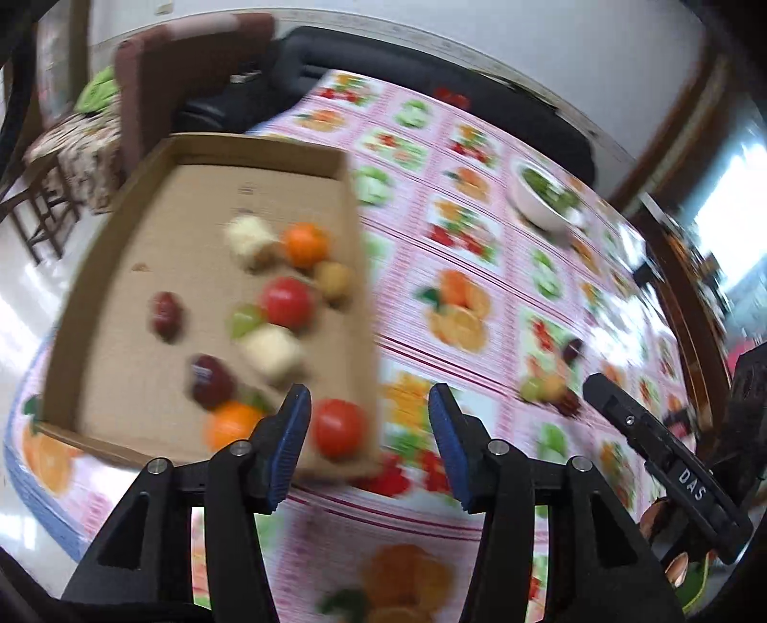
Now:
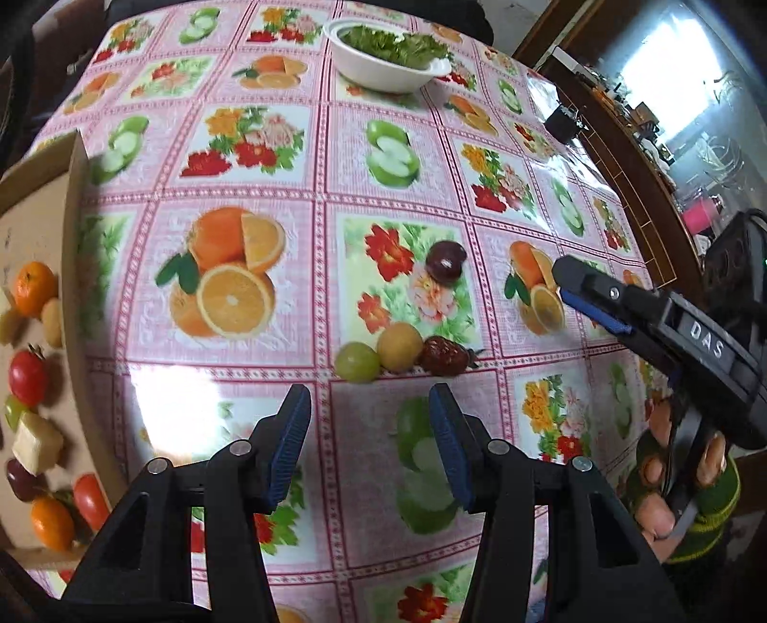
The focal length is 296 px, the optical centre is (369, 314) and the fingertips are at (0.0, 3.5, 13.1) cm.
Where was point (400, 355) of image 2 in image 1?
[554, 394]
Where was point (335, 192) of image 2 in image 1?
[516, 289]
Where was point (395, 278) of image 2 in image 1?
[546, 352]
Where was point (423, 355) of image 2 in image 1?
[564, 399]
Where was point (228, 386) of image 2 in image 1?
[456, 378]
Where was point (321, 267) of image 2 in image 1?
[510, 330]
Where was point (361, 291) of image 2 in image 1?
[529, 352]
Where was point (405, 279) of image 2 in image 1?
[551, 354]
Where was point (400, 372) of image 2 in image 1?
[547, 405]
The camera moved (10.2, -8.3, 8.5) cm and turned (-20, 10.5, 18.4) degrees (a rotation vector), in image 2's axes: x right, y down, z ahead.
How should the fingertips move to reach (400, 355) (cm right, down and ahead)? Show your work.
In image 1: (554, 394)
Lens distortion: large, but it has little effect on this depth
Corrected for the turn = (554, 394) rotated by (20, -10.5, -18.4) degrees = (484, 239)
Disparity in y = 239 - 355 = -116 px
Pixels from centre = 239 - 314 = -75 px
Depth = (focal length · move down - pixels from centre · move ahead) / disparity = (296 · (-8.3) - (-75) · 8.5) / (-116) = (-2456.8 - (-637.5)) / (-116) = -1819.3 / (-116) = 15.7 cm
Right of the camera = (x - centre x) · depth / focal length = (400 - 369) · 15.7 / 296 = 1.6 cm
Down from the camera = (y - centre y) · depth / focal length = (355 - 314) · 15.7 / 296 = 2.2 cm
From the fingertips = (right, down, depth) - fingertips = (1.6, 2.2, 15.7) - (0.0, 3.5, 13.1) = (1.6, -1.3, 2.6) cm
Between the fingers? no
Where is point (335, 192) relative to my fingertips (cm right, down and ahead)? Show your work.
In image 1: (516, 289)
Lens distortion: too large to triangulate
Depth ≈ 20.0 cm
Right of the camera ≈ -2.4 cm
Down from the camera ≈ -8.8 cm
From the fingertips = (right, down, depth) - fingertips = (-2.4, -8.8, 20.0) - (0.0, 3.5, 13.1) = (-2.4, -12.3, 6.9) cm
Between the fingers? no
